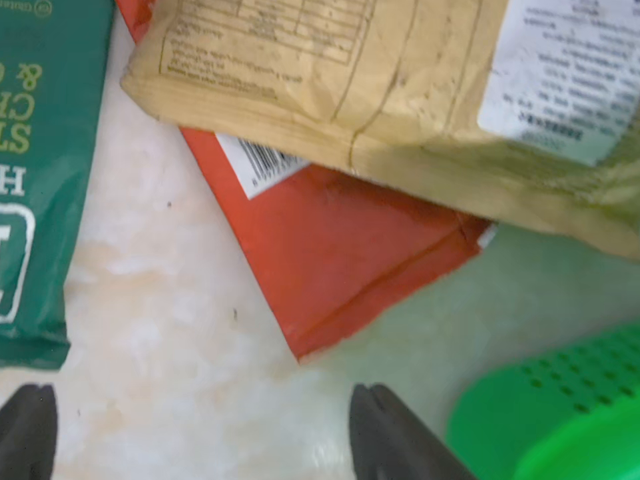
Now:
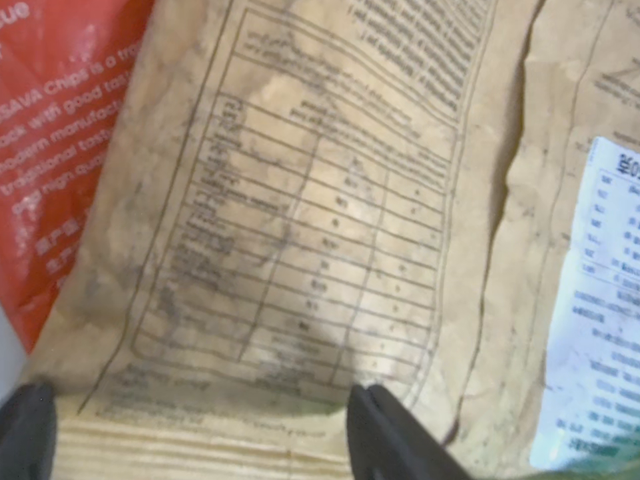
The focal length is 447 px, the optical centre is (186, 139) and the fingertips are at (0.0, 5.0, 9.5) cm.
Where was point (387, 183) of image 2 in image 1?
out of view
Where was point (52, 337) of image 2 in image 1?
[151, 33]
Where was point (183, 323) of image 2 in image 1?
out of view
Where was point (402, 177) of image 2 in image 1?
out of view
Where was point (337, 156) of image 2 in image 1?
out of view
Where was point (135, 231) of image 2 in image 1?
out of view
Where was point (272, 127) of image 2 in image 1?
out of view
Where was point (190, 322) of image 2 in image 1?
out of view
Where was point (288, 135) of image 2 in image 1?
out of view
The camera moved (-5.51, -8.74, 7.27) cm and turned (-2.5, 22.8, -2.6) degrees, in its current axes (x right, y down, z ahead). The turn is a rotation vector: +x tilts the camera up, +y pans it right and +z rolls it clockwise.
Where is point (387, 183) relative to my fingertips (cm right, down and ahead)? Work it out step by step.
In image 1: out of view, so can't triangulate
Estimated depth ≈ 10.2 cm
Right of the camera = (x − centre x) × depth ÷ focal length = (387 − 186) × 10.2 ÷ 447 = 4.6 cm
Down from the camera = (y − centre y) × depth ÷ focal length = (183 − 139) × 10.2 ÷ 447 = 1.0 cm
Offset = (right, down, depth) − fingertips = (4.6, 1.0, 10.2) − (0.0, 5.0, 9.5) = (4.6, -4.0, 0.7) cm
Between the fingers? no
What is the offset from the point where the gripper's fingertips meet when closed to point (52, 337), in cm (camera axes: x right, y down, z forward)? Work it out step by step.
In image 1: (151, 33)
Lens distortion: small
Without the rotation = (151, 33) rotated by (2.5, -22.8, 2.6) degrees = (-40, -8)
Shift in y = -8 − 337 = -345 px
Pixels from centre = -8 − 139 = -147 px
Depth = (focal length × move down − pixels from centre × move ahead) ÷ shift = (447 × (-8.74) − (-147) × 7.27) ÷ (-345) = (-3906.78 − (-1068.69)) ÷ (-345) = -2838.09 ÷ (-345) = 8.2 cm
Right of the camera ≈ -2.5 cm
Down from the camera ≈ 3.4 cm
Offset = (right, down, depth) − fingertips = (-2.5, 3.4, 8.2) − (0.0, 5.0, 9.5) = (-2.5, -1.6, -1.3) cm
Between the fingers? no
